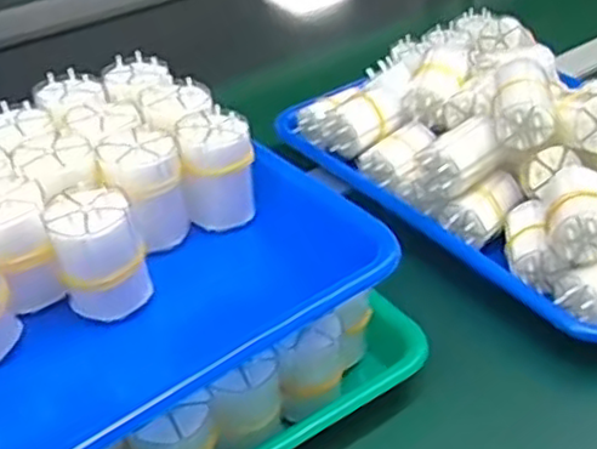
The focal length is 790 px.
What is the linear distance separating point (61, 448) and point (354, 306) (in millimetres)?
176

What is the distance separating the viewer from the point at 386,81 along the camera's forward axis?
0.629 m

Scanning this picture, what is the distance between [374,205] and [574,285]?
16.0 centimetres

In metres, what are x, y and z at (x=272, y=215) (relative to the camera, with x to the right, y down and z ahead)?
(-0.014, -0.005, 0.463)

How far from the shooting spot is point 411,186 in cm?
54.8

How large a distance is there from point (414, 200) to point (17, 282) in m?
0.264

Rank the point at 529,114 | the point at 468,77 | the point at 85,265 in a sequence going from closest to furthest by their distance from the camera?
the point at 85,265, the point at 529,114, the point at 468,77

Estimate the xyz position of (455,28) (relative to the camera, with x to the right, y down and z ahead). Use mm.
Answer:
(138, -171, 691)

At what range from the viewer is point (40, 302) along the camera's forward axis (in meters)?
0.416

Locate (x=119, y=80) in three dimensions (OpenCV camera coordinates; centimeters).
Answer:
(-10.4, -8.4, 49.0)

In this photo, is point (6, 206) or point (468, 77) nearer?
point (6, 206)

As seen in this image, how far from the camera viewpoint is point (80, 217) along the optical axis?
1.237 feet

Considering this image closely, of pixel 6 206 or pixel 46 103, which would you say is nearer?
pixel 6 206

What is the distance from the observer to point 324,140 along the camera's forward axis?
1.997 feet

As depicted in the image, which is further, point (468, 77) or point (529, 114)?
point (468, 77)

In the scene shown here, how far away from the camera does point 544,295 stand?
1.570 feet

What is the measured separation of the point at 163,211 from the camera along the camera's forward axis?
43.3 centimetres

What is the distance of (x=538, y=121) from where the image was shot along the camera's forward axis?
19.73 inches

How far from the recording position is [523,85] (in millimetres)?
510

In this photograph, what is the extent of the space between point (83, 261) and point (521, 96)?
0.293m

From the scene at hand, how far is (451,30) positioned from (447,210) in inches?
9.03

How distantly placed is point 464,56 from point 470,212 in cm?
17.8

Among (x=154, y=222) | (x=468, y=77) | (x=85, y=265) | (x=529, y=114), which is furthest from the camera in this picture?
(x=468, y=77)
